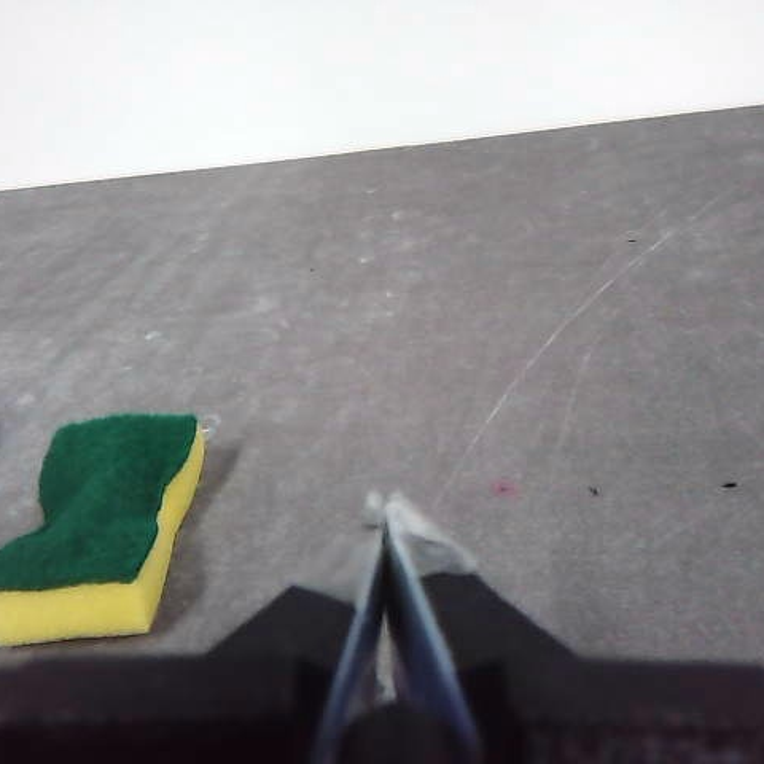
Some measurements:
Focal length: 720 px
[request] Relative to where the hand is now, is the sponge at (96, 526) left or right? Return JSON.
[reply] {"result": "left"}
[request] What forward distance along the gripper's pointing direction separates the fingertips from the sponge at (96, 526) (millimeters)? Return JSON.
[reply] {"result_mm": 115}
